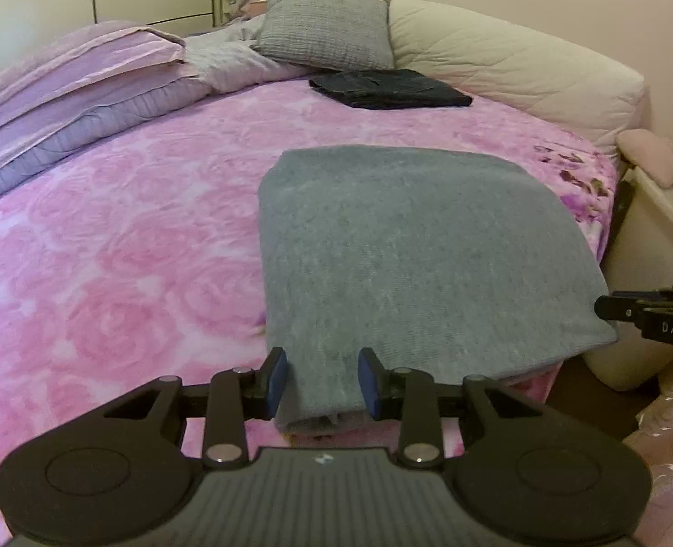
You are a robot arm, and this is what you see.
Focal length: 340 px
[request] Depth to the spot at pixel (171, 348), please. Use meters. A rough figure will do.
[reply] Approx. 0.22 meters.
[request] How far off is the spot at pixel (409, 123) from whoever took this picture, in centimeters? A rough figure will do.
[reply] Approx. 57 centimeters.
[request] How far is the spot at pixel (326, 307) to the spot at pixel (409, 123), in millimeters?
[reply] Approx. 507 millimeters.
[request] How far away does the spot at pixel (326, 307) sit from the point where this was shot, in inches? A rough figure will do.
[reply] Approx. 7 inches.
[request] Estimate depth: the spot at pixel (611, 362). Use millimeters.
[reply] Approx. 700 millimeters.
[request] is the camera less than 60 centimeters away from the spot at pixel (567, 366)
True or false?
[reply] False.
